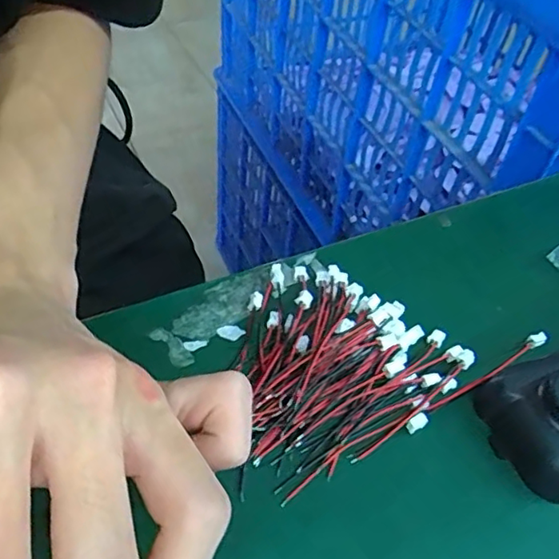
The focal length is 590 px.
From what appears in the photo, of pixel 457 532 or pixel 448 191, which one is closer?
pixel 457 532

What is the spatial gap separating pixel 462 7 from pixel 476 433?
33.3cm

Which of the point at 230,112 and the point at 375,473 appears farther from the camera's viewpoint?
the point at 230,112

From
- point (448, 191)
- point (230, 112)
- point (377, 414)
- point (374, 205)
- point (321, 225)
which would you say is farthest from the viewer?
point (230, 112)

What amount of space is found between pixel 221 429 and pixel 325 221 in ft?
1.982

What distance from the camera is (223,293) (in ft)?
0.865

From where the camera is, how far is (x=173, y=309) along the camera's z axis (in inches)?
10.04

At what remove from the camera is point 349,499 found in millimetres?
206

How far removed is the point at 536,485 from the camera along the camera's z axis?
21.1 cm

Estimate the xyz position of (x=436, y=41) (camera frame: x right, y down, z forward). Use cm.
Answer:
(12.5, -19.0, 46.6)

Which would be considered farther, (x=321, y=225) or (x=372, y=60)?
(x=321, y=225)

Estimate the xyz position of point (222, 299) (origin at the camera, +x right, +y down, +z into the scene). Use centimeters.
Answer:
(-2.5, 0.9, 26.1)

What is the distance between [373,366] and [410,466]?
0.041 meters

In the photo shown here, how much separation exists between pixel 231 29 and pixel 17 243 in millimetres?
724

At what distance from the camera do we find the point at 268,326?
251mm

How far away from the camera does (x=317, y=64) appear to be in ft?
2.138

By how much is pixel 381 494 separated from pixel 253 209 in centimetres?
81.1

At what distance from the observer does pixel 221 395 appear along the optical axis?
17.5 cm

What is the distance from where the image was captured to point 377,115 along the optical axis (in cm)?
57.2

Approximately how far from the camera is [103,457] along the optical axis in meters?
0.144

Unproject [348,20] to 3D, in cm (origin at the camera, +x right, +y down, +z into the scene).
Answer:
(6.7, -25.2, 56.9)

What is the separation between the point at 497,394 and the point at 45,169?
206mm

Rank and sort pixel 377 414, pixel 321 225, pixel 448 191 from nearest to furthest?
pixel 377 414 → pixel 448 191 → pixel 321 225
